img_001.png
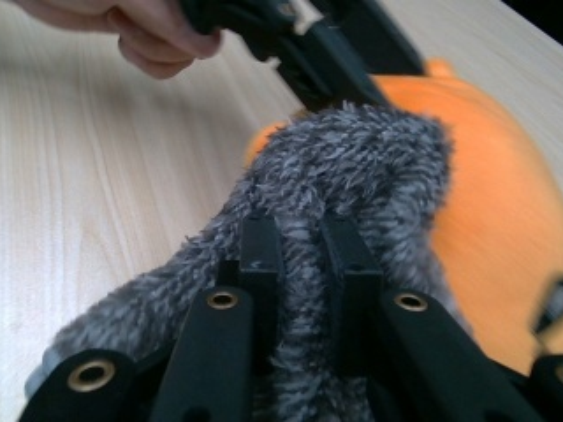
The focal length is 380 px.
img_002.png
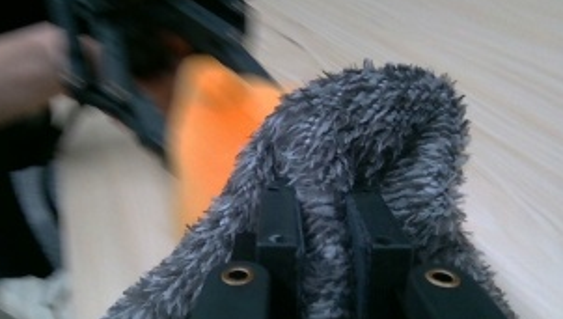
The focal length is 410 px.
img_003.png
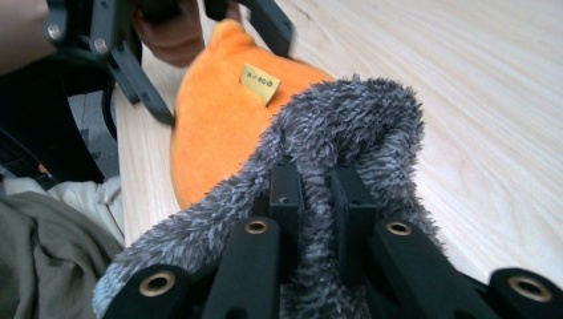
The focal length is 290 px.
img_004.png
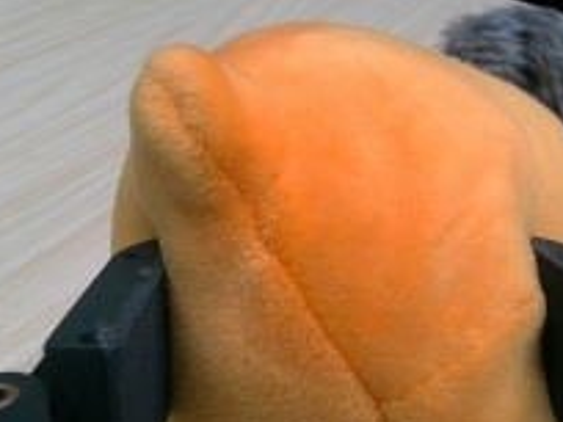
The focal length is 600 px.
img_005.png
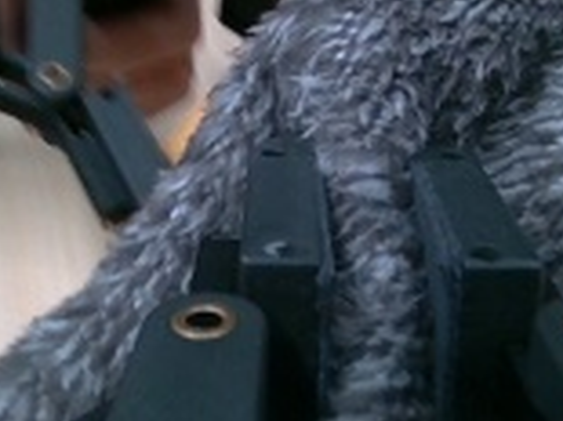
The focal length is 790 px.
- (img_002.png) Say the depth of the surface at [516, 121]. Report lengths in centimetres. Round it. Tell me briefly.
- Estimated at 27 cm.
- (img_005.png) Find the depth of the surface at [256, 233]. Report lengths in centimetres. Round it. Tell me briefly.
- Looks like 7 cm.
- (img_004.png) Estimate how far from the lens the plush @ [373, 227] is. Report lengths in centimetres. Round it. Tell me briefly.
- Close to 8 cm.
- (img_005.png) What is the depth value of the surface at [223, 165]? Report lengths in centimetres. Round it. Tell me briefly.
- Maybe 9 cm.
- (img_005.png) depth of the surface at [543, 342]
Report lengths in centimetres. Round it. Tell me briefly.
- Looks like 7 cm.
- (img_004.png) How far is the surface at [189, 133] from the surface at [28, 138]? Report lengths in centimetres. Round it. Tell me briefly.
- About 21 cm apart.
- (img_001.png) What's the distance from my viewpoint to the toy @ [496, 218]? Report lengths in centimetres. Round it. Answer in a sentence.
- I'd estimate 10 cm.
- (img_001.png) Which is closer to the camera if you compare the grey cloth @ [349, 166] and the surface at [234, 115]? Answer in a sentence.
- That's the grey cloth @ [349, 166].
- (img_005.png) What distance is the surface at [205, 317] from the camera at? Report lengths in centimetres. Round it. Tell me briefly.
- Somewhere near 7 cm.
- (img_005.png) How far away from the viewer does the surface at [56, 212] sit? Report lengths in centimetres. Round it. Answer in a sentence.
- The depth is 31 cm.
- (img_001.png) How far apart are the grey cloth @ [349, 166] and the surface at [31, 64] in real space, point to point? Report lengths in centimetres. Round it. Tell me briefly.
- approx 26 cm
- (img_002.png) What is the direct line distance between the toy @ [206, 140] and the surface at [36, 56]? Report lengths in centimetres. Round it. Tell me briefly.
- Looks like 25 cm.
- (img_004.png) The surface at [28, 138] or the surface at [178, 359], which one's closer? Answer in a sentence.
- I'd say the surface at [178, 359].
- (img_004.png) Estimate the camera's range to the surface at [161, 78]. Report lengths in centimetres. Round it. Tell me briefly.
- 8 cm, roughly.
